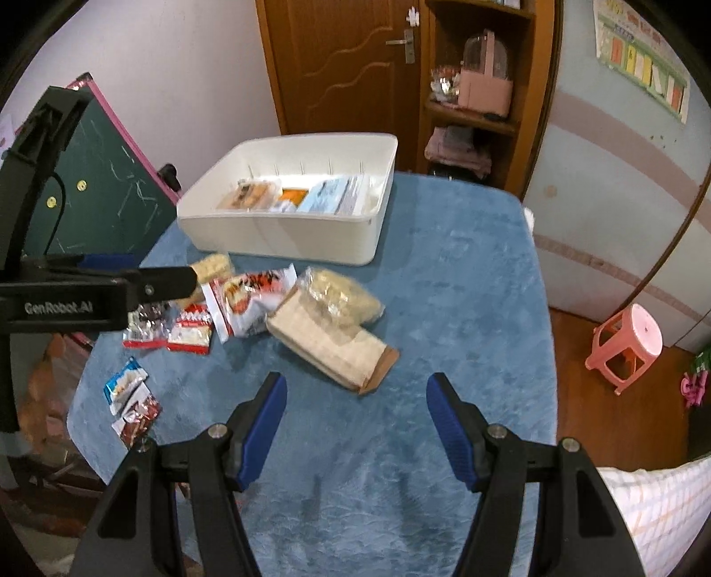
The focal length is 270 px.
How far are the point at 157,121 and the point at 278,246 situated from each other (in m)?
0.96

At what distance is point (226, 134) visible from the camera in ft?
3.35

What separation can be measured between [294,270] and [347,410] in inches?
6.96

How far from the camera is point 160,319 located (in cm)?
30.4

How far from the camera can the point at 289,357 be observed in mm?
277

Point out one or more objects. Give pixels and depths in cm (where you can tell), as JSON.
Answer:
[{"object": "checked cloth", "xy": [658, 502]}, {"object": "white bin", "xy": [285, 238], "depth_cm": 31.8}, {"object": "beige cracker pack", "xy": [333, 351], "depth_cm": 24.9}, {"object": "clear bag", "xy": [338, 293]}, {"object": "pink stool", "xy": [631, 342]}, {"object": "red-and-white bun pack", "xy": [253, 302], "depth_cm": 26.4}]

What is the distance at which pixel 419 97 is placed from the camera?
1.03m

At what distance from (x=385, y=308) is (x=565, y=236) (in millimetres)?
877

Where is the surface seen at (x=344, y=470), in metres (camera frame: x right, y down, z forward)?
(-0.011, 0.147, 0.210)

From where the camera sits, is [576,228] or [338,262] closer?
[338,262]

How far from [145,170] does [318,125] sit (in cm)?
110.4

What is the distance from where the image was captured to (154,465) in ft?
0.18

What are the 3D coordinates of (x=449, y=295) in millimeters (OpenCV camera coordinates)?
(110, -11, 306)

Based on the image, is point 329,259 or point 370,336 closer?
point 370,336

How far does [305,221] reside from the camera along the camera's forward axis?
0.942ft

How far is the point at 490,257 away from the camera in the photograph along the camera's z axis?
13.29 inches

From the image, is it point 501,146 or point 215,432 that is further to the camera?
point 501,146

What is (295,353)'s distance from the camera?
0.28 metres
